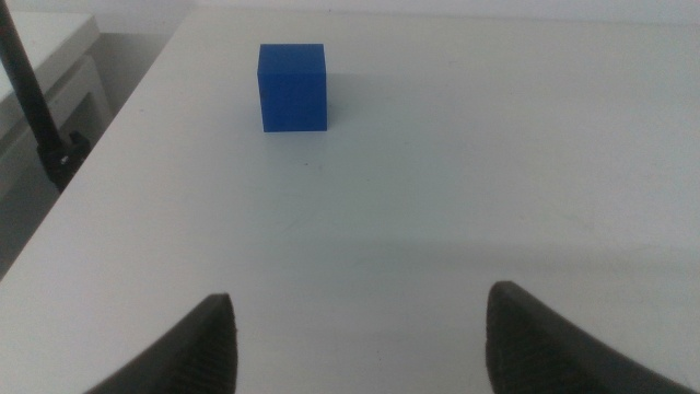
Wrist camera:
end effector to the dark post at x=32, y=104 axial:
13.2 inches
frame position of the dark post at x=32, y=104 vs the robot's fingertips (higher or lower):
higher
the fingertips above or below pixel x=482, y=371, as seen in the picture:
above
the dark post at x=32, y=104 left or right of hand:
left
